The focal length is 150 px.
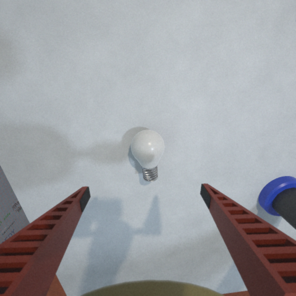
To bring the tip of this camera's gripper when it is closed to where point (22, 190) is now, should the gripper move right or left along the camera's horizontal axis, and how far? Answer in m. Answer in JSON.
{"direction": "left", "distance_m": 0.228}

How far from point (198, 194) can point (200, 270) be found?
0.257 meters

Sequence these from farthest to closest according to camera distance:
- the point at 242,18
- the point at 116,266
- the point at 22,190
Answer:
1. the point at 116,266
2. the point at 22,190
3. the point at 242,18

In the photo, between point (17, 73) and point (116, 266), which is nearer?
point (17, 73)

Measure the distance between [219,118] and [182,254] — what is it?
0.342 m

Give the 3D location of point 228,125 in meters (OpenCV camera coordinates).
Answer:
(0.137, -0.037, 0.260)

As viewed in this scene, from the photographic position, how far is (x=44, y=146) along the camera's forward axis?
0.824 feet

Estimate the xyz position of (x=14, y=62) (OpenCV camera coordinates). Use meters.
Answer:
(-0.179, -0.114, 0.204)

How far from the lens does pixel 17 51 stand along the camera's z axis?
0.200 meters

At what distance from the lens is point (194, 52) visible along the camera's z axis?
21.5 centimetres

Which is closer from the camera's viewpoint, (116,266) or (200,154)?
(200,154)

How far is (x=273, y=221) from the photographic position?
358 mm

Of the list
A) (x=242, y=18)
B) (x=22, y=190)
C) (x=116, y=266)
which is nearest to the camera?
(x=242, y=18)

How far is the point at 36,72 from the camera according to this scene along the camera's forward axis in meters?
0.210

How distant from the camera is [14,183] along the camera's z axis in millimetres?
272

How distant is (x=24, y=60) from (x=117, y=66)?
12.2 centimetres

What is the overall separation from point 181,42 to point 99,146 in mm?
196

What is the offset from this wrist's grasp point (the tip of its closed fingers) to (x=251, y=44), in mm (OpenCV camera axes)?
(148, -186, 76)

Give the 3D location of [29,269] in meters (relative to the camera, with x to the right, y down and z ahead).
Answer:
(-0.052, 0.054, 0.067)

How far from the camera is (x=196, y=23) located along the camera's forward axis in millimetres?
202

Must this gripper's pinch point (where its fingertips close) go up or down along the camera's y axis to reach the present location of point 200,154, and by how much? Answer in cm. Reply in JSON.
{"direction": "up", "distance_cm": 2.8}

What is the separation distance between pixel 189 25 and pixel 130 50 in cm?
8.3

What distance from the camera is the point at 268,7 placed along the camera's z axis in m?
0.201

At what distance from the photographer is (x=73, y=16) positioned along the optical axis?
191 mm

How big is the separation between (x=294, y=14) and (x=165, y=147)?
253mm

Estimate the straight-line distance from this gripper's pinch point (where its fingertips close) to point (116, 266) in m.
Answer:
0.358
